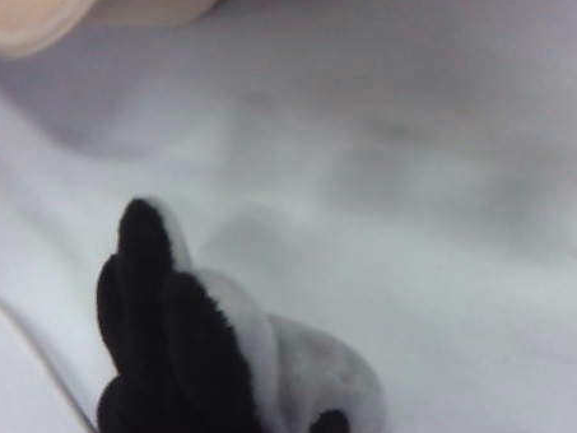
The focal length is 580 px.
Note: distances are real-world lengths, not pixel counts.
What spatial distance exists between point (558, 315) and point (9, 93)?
0.17 m

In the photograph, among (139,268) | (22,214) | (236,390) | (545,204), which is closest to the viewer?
(236,390)

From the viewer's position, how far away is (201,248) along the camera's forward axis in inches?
6.13

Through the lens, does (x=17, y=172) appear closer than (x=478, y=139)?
No

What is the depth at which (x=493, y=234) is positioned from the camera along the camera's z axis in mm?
132

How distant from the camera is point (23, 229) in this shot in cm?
17.5

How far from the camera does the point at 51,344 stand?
6.52 inches

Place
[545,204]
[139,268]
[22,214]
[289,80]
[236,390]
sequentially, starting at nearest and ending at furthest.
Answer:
[236,390] < [139,268] < [545,204] < [289,80] < [22,214]

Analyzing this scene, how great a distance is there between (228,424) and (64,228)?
10.3 centimetres

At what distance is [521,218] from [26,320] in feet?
0.45

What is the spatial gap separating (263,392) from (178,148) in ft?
0.30

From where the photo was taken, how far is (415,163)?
0.14 metres

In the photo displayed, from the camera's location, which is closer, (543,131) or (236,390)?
(236,390)

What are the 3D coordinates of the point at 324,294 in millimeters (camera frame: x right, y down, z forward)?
(9, 19, 143)

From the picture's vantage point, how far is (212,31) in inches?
6.53

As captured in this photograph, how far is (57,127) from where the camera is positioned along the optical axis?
0.18m

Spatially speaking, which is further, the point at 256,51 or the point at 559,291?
the point at 256,51

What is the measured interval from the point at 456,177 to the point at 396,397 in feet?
0.18

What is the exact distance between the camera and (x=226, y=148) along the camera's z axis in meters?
0.16

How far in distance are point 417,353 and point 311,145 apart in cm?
5.9

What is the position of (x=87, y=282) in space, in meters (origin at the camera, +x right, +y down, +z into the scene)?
(-0.056, 0.018, 0.165)

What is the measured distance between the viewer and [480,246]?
13.2cm

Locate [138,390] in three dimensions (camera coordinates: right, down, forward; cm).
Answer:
(-2.8, 3.3, 11.0)
